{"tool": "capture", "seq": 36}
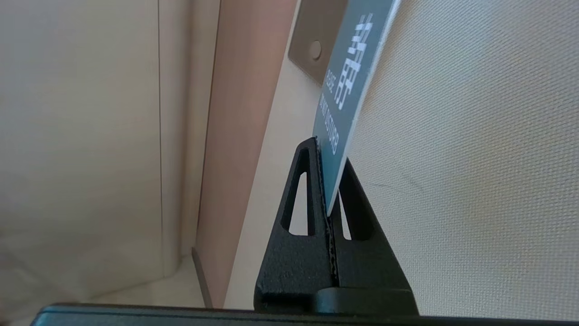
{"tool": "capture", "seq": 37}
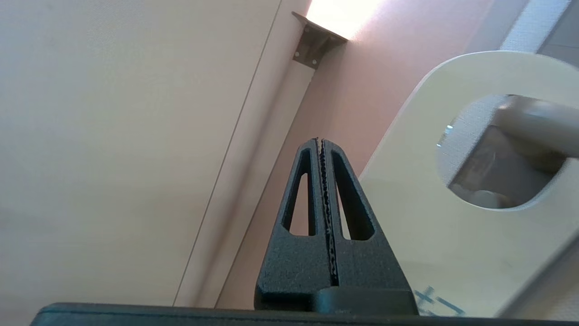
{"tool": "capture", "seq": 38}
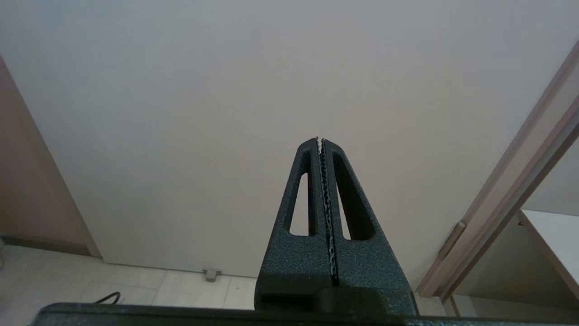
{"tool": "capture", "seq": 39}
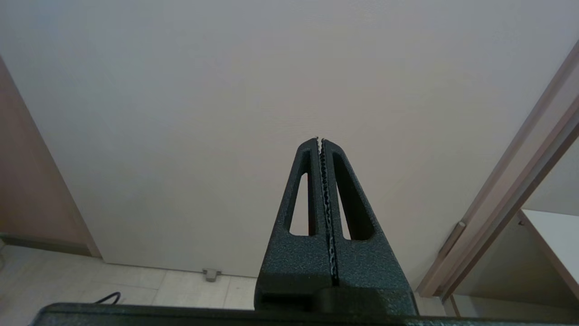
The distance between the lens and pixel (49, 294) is 0.783 m.
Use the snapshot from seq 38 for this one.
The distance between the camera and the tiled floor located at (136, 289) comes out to 0.803 m.
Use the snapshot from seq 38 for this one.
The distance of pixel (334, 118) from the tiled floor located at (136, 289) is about 0.723 m.
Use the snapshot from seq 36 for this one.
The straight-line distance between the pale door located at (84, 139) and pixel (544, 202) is 0.628 m.
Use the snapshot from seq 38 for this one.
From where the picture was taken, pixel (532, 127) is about 0.485 m away.
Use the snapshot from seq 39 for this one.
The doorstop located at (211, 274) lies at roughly 0.813 m from the camera.
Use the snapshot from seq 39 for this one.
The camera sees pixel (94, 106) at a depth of 0.541 m.
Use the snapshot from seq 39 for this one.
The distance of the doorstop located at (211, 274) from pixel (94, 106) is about 0.515 m.
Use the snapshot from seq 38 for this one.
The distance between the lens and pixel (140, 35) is 0.458 m.
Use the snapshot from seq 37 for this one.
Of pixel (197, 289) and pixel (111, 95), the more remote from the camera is pixel (197, 289).
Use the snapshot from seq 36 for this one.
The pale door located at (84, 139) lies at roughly 0.523 m from the camera.
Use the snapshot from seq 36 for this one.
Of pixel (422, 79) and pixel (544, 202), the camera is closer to pixel (544, 202).
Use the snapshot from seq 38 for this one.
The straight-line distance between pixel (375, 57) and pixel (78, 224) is 0.842 m.
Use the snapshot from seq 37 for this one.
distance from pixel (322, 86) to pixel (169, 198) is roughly 0.308 m
